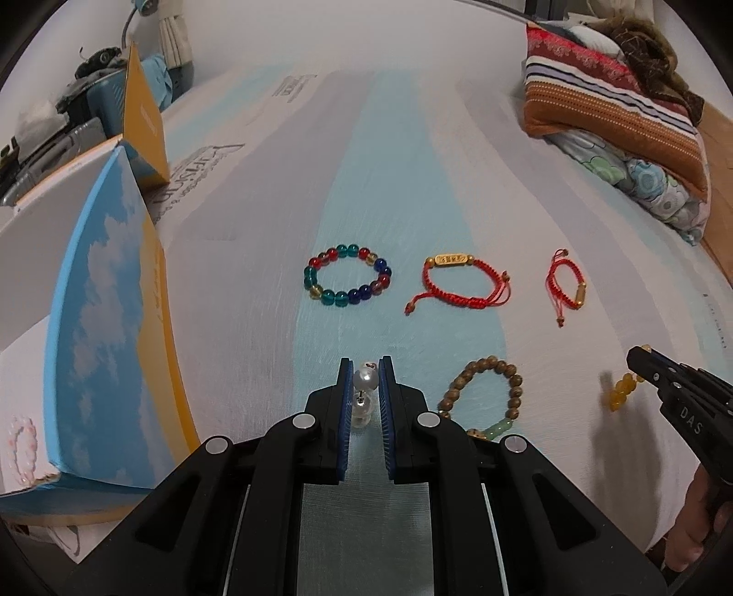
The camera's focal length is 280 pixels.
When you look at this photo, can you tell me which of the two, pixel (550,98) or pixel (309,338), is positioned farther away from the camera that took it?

pixel (550,98)

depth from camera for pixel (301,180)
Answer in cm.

31.0

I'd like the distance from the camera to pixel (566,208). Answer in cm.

34.3

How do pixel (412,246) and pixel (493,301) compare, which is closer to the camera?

pixel (493,301)

